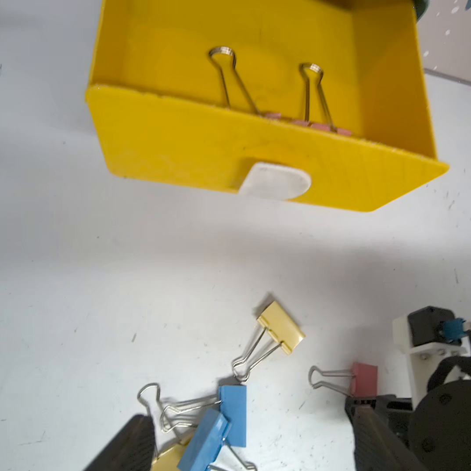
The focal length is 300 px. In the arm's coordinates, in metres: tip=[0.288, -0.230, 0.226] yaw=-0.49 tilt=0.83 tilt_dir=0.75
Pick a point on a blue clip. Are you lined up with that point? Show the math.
Blue clip: at (199, 456)
Spot straight below the gripper: (180, 378)
Gap right in the image ≈ 0.015 m
Gap up in the image ≈ -0.056 m
Image right, in the arm's axes = (cos(yaw), sin(yaw)) = (cos(-0.49), sin(-0.49)) = (0.882, -0.471)
Image up, in the arm's axes = (-sin(yaw), cos(yaw)) = (0.471, 0.882)
Move = gap right × image right + gap up × image up = 0.015 × (0.882, -0.471) + (-0.056) × (0.471, 0.882) = (-0.013, -0.056) m
Goal = tip + move = (0.288, -0.230) + (-0.013, -0.056) = (0.275, -0.286) m
Length of the move = √((-0.013)² + (-0.056)²) = 0.057 m
Lined up (within 0.02 m)? 0.057 ≥ 0.02, so no
